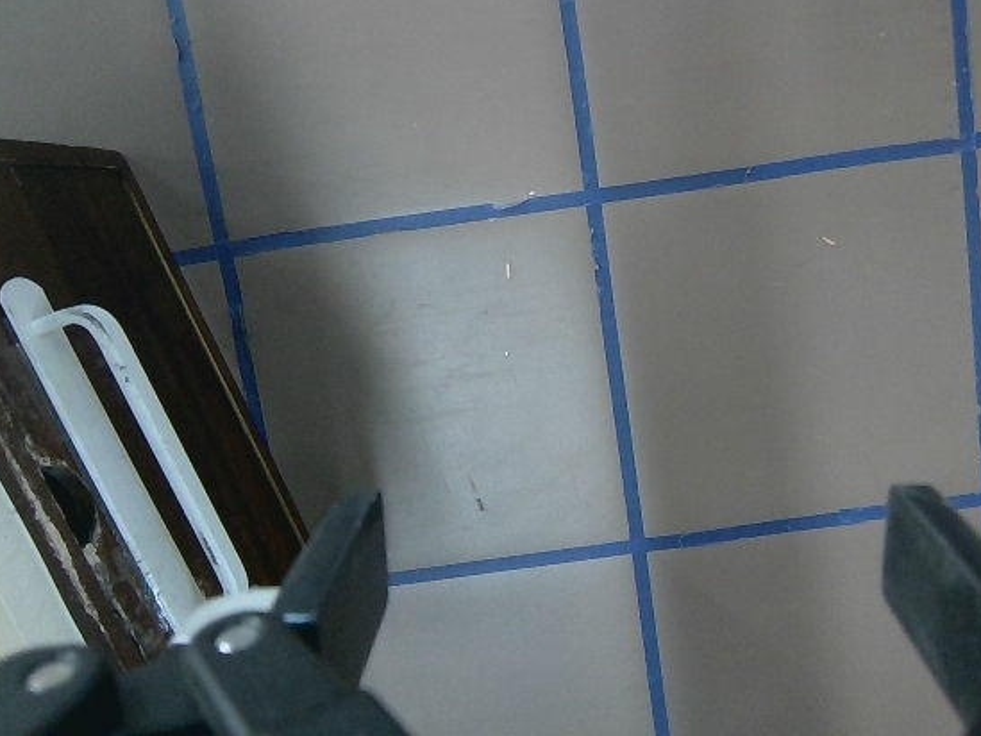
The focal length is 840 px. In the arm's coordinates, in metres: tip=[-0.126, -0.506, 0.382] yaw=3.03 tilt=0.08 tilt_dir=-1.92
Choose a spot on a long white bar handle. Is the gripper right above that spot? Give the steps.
Long white bar handle: pixel (36, 324)
Spot straight below the gripper: (594, 291)
Offset right in the picture ~ -0.248 m
Offset up in the picture ~ 0.008 m (as if seen from straight overhead; perspective puts the point's pixel below the landing spot)
Picture right, in the arm's axes = (cos(yaw), sin(yaw)) = (cos(3.03), sin(3.03)) = (-0.994, 0.111)
Picture up, in the arm's axes = (-sin(yaw), cos(yaw)) = (-0.111, -0.994)
Move = offset right * picture right + offset up * picture up = -0.248 * (-0.994, 0.111) + 0.008 * (-0.111, -0.994) = (0.246, -0.035) m
Goal = tip + move = (-0.126, -0.506) + (0.246, -0.035) = (0.120, -0.541) m
Length of the move = sqrt(0.246**2 + (-0.035)**2) = 0.248 m
Lined up (within 0.02 m)? 0.248 >= 0.02, so no
